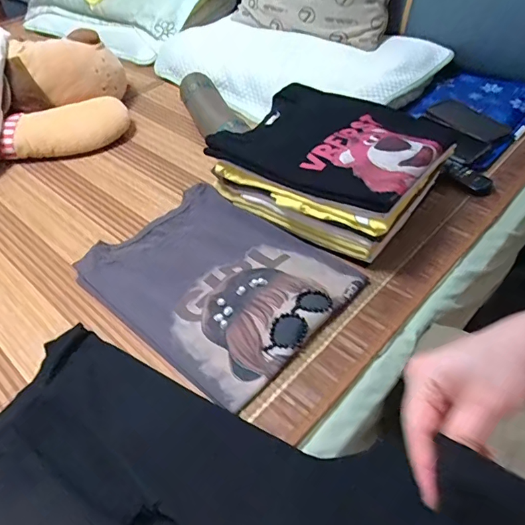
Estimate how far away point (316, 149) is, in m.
0.706
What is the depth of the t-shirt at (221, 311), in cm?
66.1
